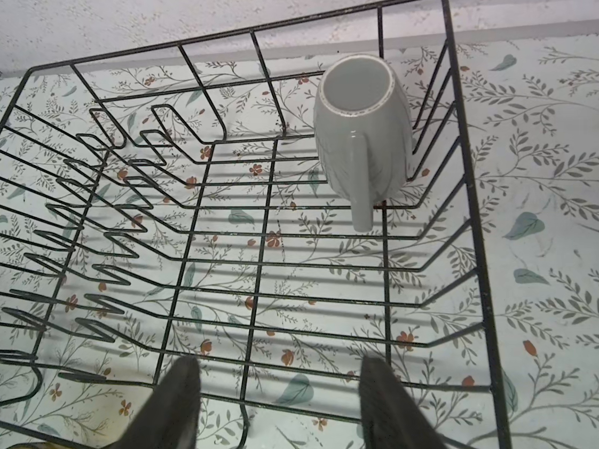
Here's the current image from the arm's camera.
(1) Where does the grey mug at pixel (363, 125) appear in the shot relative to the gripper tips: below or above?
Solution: In the shot, the grey mug at pixel (363, 125) is above the gripper tips.
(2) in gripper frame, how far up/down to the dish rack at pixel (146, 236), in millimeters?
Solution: The TCP, moving up or down in the end effector's frame to center on the dish rack at pixel (146, 236), needs to go 151mm down.
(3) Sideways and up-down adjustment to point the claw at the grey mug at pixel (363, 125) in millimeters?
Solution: 55mm to the right and 8mm up.
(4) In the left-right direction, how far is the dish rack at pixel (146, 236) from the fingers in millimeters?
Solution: Roughly 153mm to the left for the dish rack at pixel (146, 236).
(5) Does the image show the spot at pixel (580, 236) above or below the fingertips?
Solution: The spot at pixel (580, 236) appears above the fingertips in the image.
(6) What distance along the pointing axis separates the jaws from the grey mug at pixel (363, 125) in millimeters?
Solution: Estimated 170mm.
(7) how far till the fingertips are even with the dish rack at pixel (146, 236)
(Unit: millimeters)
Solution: 271mm forward.
